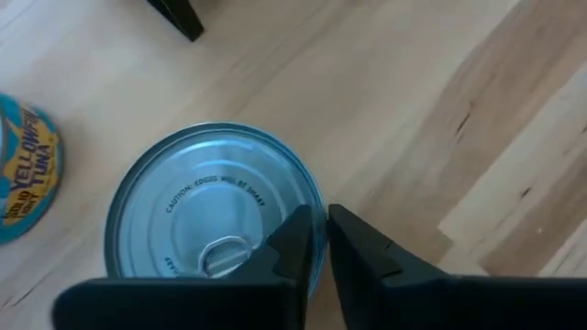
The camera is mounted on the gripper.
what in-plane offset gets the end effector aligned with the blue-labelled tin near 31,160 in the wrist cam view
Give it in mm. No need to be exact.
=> 131 left / 13 up
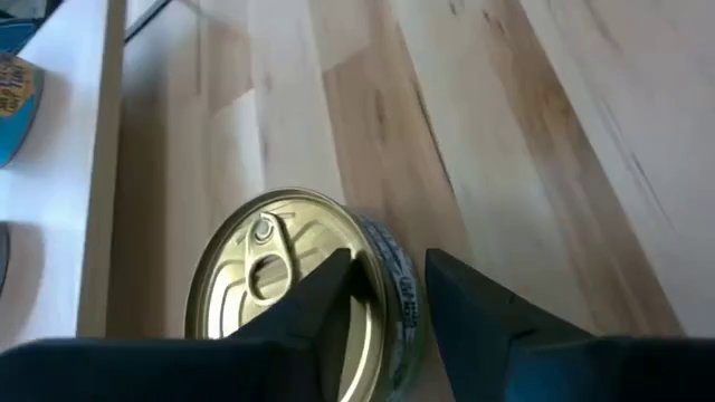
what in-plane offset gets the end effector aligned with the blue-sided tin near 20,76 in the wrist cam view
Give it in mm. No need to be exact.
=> 227 left / 54 up
